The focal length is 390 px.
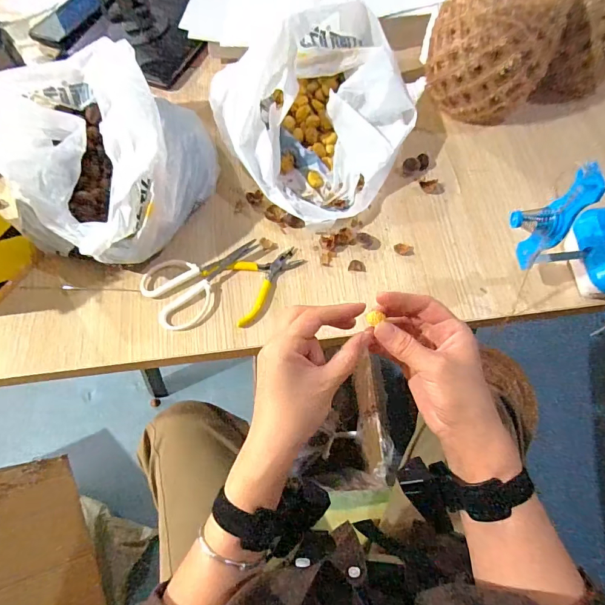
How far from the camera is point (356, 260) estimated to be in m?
0.483

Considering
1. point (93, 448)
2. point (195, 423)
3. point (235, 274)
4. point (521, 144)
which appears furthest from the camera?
point (93, 448)

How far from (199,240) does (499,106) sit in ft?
1.424

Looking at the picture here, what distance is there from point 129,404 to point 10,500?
1.503 ft

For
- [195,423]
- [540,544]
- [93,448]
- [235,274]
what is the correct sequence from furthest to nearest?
1. [93,448]
2. [195,423]
3. [235,274]
4. [540,544]

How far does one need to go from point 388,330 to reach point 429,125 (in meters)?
0.372

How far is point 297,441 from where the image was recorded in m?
0.303

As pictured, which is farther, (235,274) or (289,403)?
(235,274)

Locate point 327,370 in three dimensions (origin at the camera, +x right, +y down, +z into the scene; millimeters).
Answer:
(21, 58, 316)

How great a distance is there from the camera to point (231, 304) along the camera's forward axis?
46.2cm

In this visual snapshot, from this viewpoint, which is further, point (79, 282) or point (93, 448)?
point (93, 448)

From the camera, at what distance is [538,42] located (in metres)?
0.485

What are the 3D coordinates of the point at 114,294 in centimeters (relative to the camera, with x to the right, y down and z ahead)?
(-22.6, -0.5, 47.7)

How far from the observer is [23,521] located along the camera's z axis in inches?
28.04

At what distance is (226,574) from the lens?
0.288 metres

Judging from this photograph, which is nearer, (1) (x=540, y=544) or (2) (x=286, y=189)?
(1) (x=540, y=544)

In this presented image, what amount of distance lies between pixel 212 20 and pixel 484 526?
74.3cm

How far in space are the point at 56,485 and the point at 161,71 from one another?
31.67 inches

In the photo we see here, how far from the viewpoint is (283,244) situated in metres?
0.493

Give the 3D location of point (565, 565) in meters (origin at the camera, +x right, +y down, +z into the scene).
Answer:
(0.215, 0.215, 0.289)

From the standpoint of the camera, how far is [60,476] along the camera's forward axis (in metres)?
0.801

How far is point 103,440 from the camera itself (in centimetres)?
115.8

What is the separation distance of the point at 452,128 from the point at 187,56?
1.382 ft
